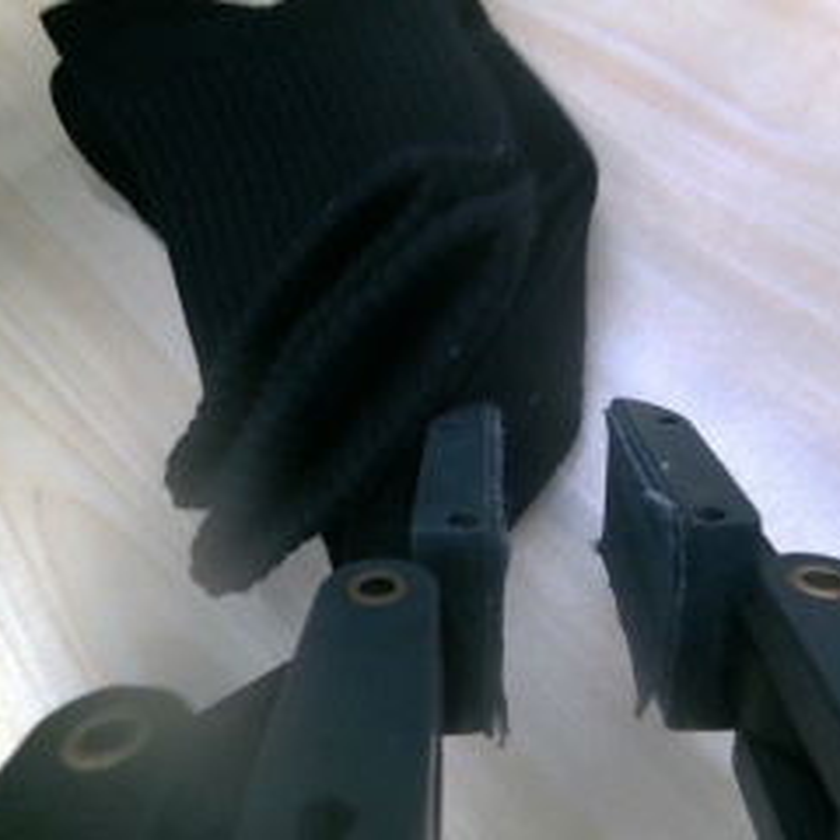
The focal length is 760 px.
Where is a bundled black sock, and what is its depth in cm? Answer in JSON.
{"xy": [299, 131], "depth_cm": 14.5}
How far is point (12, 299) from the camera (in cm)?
17.9
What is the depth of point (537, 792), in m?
0.122
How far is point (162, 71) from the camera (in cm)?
15.7
